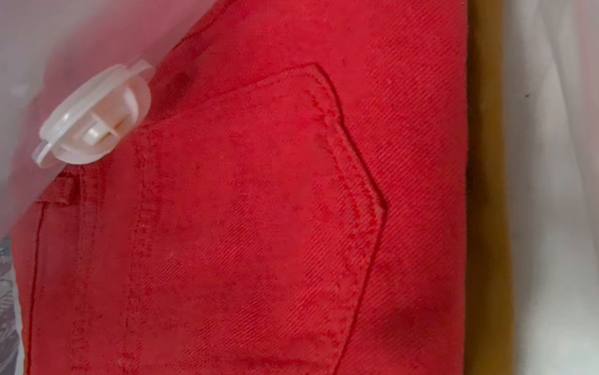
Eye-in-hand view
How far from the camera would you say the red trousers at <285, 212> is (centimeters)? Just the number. 15.8
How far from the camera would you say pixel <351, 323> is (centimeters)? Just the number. 13.5
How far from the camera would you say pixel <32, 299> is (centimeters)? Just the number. 26.1
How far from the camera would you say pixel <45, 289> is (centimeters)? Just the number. 25.5
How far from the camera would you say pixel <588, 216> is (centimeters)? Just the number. 14.1
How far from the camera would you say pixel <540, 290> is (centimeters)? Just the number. 15.1
